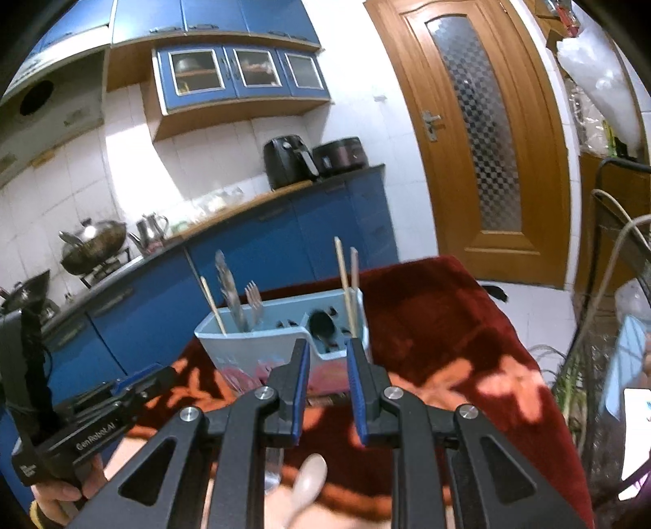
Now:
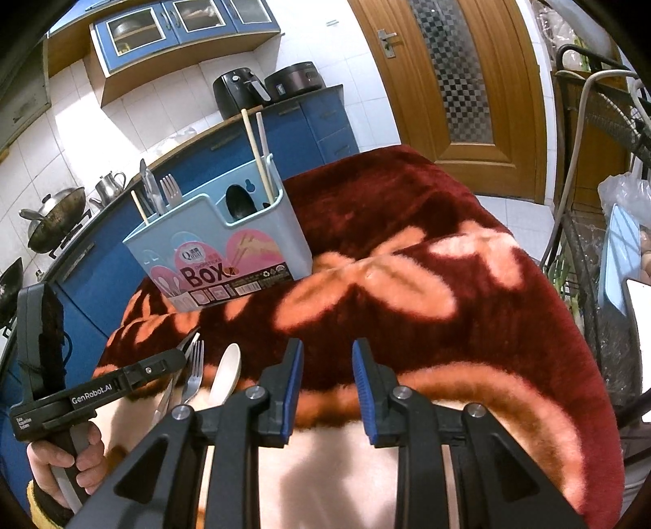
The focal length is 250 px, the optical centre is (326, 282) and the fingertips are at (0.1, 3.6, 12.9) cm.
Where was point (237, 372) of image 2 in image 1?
[322, 481]
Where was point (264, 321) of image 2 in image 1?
[340, 435]
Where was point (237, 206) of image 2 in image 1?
[320, 330]
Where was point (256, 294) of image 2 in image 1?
[328, 409]
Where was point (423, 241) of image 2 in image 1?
[470, 376]
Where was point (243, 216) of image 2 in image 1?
[327, 342]
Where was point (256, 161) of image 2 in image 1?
[344, 294]
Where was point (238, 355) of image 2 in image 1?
[323, 467]
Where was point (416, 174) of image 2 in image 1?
[468, 304]
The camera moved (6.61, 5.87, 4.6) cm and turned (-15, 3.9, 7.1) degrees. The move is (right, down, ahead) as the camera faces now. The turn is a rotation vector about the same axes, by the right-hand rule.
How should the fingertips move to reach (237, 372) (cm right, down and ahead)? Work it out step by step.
In image 1: (322, 481)
Lens distortion: too large to triangulate
Estimated depth ≈ 16.3 cm
Right of the camera ≈ -6.4 cm
Down from the camera ≈ 6.4 cm
Offset = (right, down, depth) − fingertips = (-6.4, 6.4, 16.3) − (0.1, 3.6, 12.9) = (-6.5, 2.8, 3.4) cm
Between the fingers? no
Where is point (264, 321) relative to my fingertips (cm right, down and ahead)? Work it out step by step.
In image 1: (340, 435)
Lens distortion: too large to triangulate
Estimated depth ≈ 20.3 cm
Right of the camera ≈ -5.2 cm
Down from the camera ≈ 3.3 cm
Offset = (right, down, depth) − fingertips = (-5.2, 3.3, 20.3) − (0.1, 3.6, 12.9) = (-5.3, -0.3, 7.4) cm
Between the fingers? no
